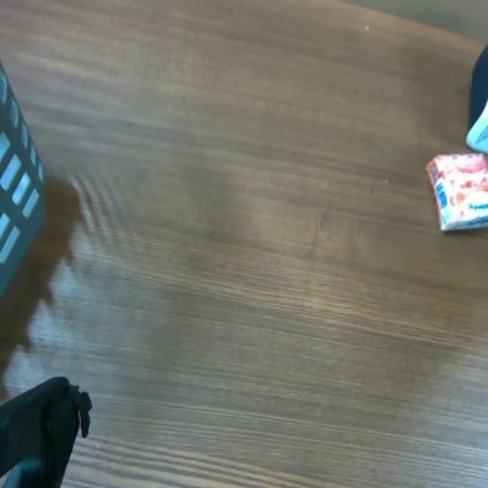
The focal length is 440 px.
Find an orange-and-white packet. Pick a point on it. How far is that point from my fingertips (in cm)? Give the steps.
Where the fingertips would meet: pixel (294, 401), depth ≈ 9.5 cm
Orange-and-white packet: pixel (465, 191), depth ≈ 41.1 cm
Ahead = object depth − fingertip depth = 41.1 − 9.5 = 31.6 cm
Right of the fingertips ≈ 15.7 cm
Down from the fingertips ≈ -8.4 cm
Distance = √(ahead² + right² + down²) = √(31.6² + 15.7² + (-8.4)²) = 36.3 cm
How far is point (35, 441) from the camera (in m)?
0.08
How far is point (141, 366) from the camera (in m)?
0.34
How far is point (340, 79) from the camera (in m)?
0.48
